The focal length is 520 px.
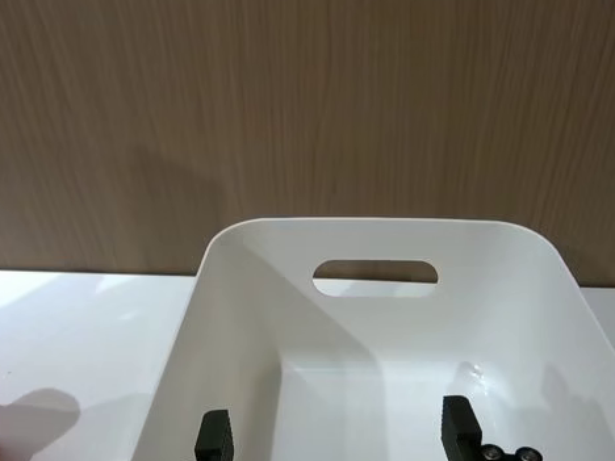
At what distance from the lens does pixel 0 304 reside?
0.43 m

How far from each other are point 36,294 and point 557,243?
0.43 metres

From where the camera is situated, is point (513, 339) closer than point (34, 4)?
Yes

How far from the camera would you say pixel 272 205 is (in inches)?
16.02

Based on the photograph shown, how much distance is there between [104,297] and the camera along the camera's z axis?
17.23 inches

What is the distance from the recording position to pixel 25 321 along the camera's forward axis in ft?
1.36

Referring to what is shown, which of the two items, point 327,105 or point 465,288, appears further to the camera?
point 327,105

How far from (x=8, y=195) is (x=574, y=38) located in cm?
43.0

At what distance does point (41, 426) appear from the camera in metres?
0.33

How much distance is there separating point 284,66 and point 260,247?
122 mm

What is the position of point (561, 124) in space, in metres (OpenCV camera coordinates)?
(0.171, -0.072, 0.344)

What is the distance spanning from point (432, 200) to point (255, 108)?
0.480ft

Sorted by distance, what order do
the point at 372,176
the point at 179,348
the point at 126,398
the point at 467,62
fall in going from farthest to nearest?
the point at 372,176 > the point at 126,398 > the point at 467,62 > the point at 179,348

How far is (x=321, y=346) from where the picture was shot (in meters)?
0.36

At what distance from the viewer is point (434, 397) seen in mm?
334

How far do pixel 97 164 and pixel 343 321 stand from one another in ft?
0.73

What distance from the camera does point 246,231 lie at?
30.6 centimetres

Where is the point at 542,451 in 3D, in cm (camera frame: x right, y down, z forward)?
(12.9, 12.1, 27.3)

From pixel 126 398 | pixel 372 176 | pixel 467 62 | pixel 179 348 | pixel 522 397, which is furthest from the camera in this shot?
pixel 372 176

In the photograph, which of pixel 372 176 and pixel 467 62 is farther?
pixel 372 176

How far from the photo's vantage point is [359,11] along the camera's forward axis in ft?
1.05

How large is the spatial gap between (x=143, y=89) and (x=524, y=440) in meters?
0.33

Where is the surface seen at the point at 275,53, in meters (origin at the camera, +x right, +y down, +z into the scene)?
(-0.020, -0.114, 0.339)
